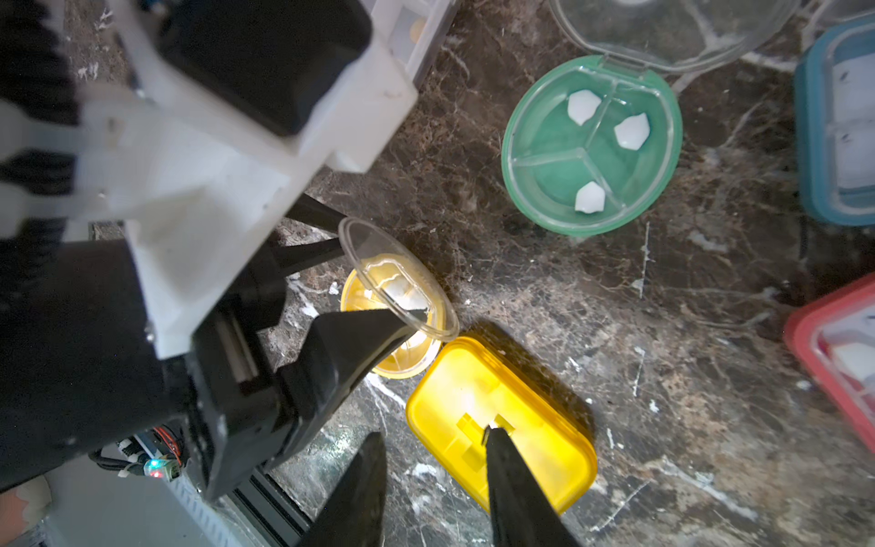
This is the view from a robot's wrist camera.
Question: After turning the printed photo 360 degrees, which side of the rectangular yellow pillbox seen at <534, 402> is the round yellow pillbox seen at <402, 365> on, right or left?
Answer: left

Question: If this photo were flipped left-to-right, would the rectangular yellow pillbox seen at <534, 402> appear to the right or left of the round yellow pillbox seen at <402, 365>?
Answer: left

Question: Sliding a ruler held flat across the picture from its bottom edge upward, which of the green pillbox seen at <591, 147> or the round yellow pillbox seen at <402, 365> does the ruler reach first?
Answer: the round yellow pillbox

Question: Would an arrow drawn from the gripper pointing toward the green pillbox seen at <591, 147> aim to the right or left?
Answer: right

